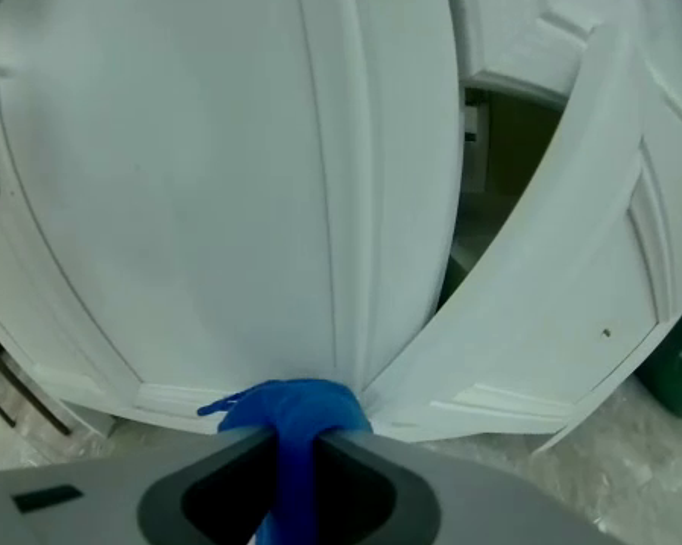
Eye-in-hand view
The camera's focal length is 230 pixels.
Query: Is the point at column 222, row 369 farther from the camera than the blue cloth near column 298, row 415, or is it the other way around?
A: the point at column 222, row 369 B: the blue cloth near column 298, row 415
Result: A
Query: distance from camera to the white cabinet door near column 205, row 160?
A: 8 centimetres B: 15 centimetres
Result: A
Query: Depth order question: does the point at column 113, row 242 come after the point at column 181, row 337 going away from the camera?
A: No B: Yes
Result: A
